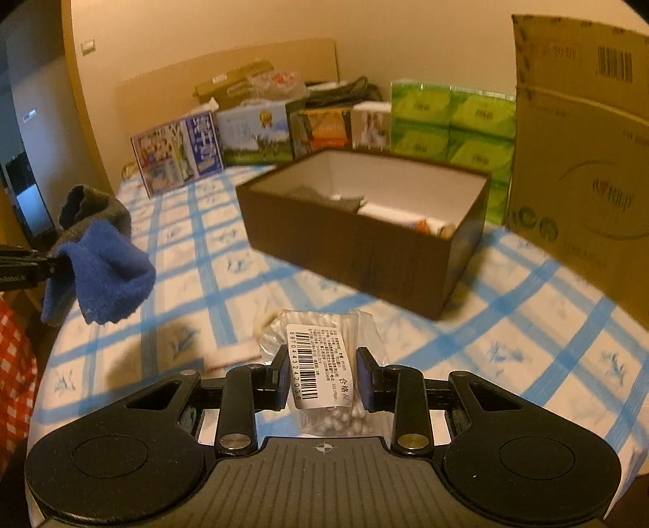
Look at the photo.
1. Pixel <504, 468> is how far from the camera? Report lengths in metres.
Pixel <504, 468> sits about 0.043 metres away.
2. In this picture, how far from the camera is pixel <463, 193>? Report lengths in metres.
The camera is 0.465 metres from pixel <463, 193>.
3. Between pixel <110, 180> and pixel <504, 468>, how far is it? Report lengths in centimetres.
Just about 199.3 centimetres.
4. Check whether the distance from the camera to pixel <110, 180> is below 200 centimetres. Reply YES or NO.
YES
